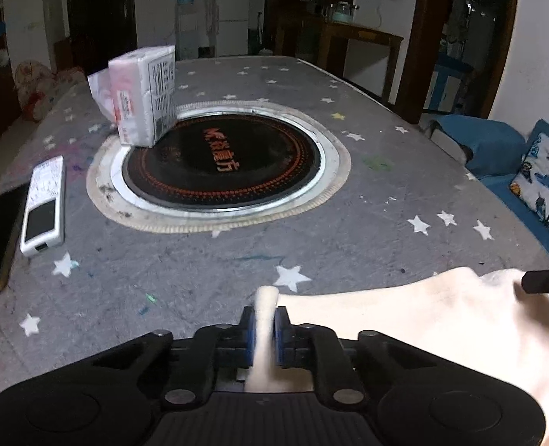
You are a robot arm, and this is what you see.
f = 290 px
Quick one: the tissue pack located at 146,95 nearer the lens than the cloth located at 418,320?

no

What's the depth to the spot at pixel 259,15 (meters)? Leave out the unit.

3.658

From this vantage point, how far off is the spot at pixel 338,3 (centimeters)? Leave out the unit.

208.0

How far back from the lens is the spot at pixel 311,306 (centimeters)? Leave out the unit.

17.9

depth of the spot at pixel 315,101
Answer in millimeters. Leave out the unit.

482

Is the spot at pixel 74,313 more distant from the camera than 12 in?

no

